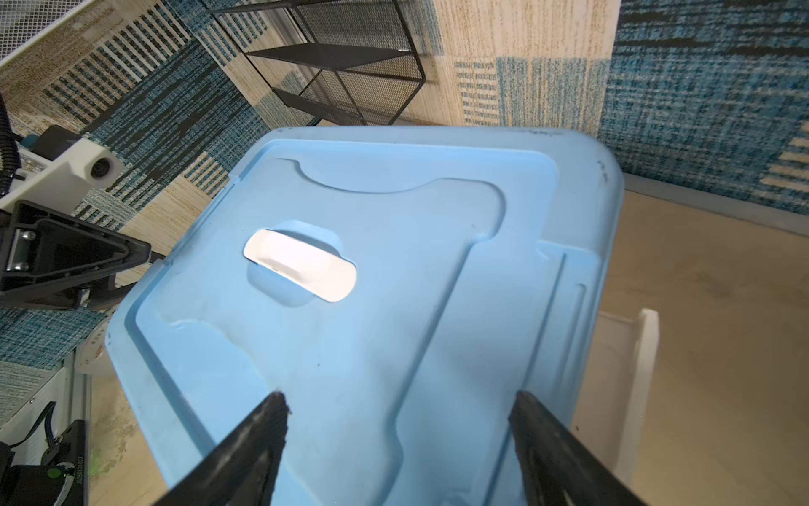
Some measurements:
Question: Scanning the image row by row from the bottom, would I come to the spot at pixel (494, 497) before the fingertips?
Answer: yes

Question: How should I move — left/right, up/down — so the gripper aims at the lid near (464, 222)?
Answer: right by 3.6 cm, then up by 3.2 cm

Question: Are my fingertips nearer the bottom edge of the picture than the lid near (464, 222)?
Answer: yes

